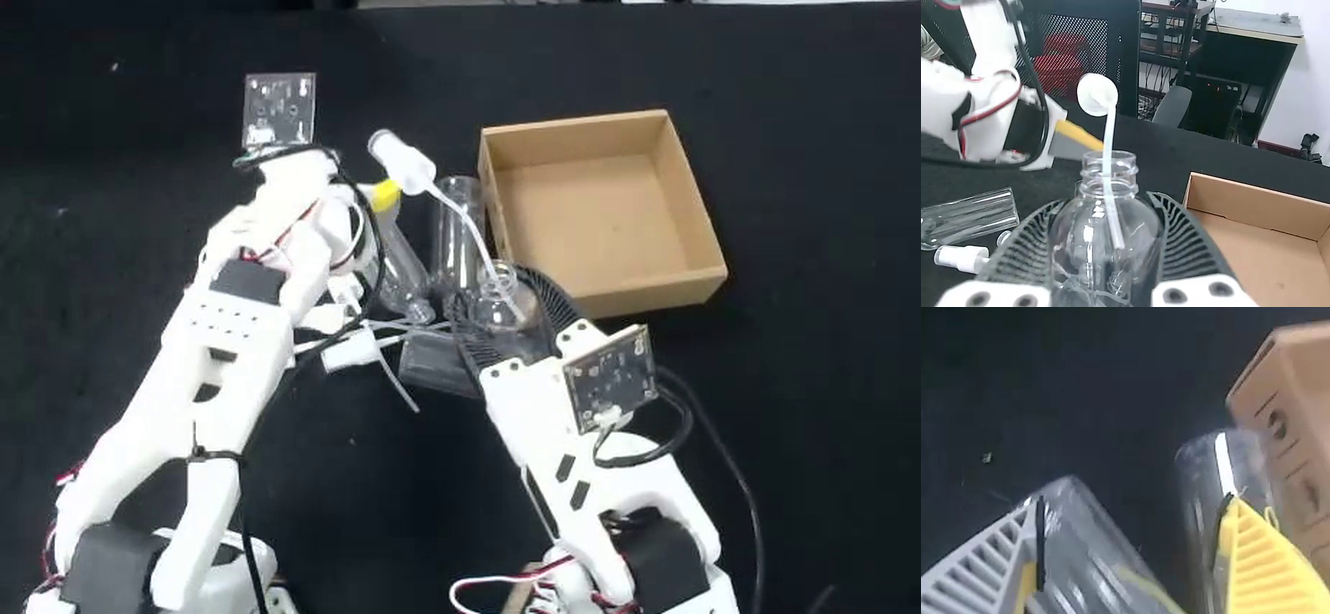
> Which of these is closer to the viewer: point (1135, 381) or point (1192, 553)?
point (1192, 553)
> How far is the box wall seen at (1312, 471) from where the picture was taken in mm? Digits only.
216
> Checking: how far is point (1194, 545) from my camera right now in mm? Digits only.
226
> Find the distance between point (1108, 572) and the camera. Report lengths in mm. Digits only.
189
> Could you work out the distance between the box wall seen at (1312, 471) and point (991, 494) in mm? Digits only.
131
